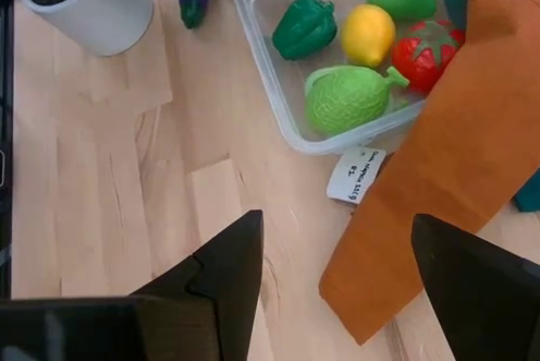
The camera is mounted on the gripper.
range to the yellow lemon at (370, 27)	27.0 centimetres
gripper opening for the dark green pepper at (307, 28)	4.1 centimetres
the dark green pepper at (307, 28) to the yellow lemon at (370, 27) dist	5.1 centimetres
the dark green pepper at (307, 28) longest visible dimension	5.9 centimetres
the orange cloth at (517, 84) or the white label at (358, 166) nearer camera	The orange cloth
